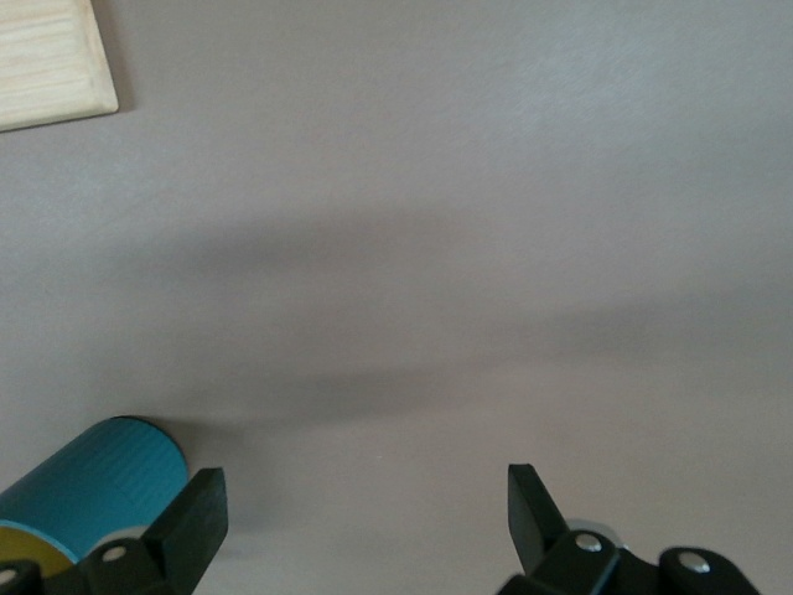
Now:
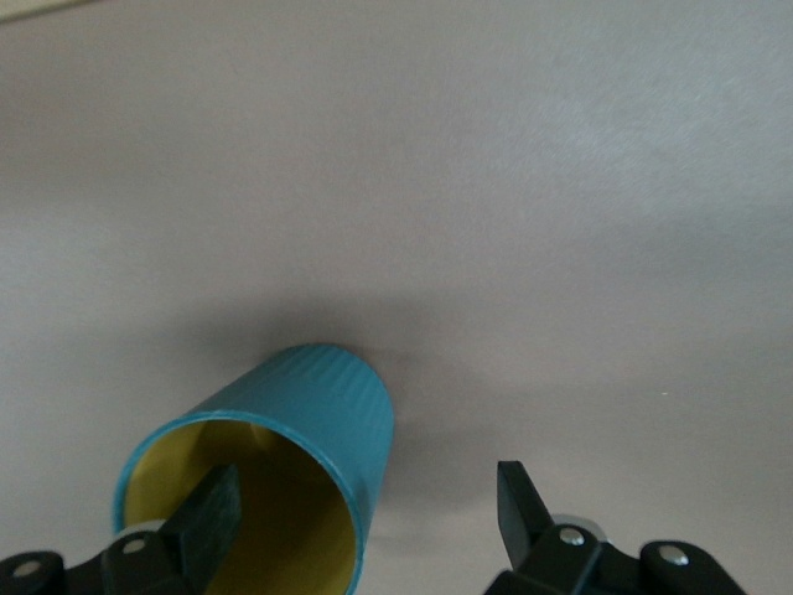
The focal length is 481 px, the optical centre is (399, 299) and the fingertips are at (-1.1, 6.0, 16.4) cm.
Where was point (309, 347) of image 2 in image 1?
[115, 424]
